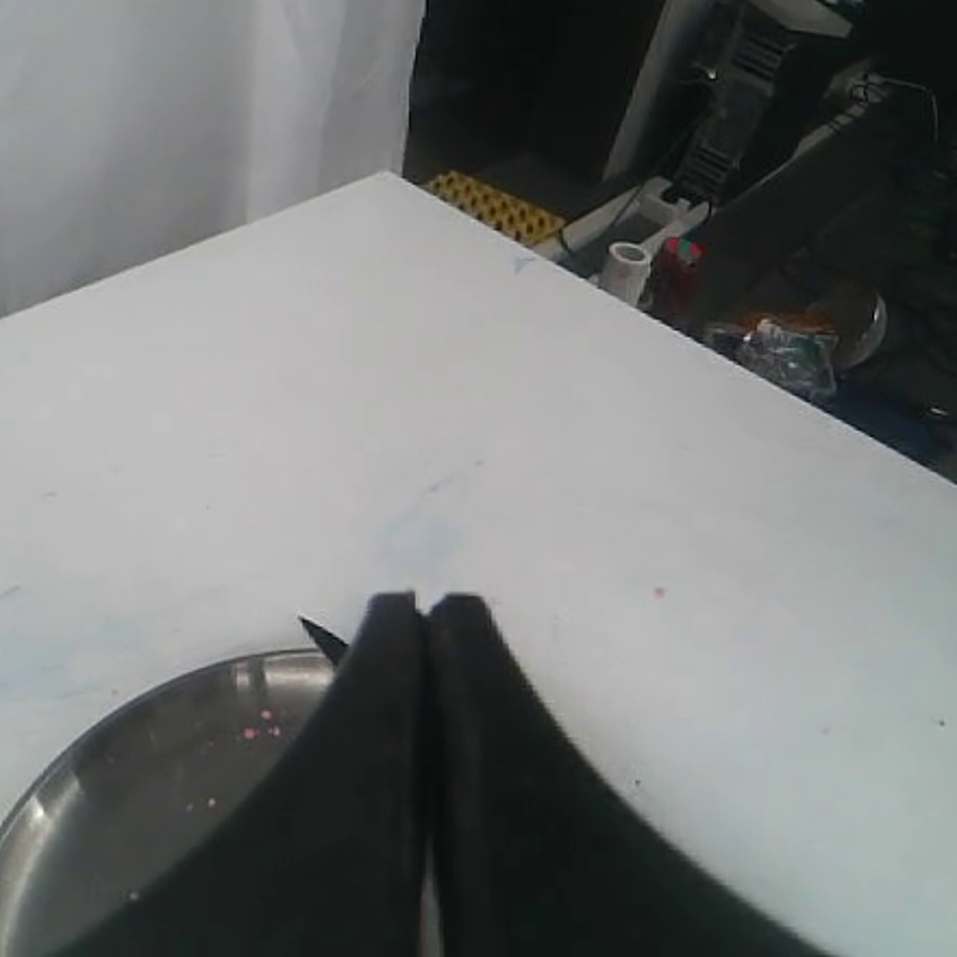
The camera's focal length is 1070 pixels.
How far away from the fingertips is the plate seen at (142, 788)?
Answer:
Roughly 13.4 in.
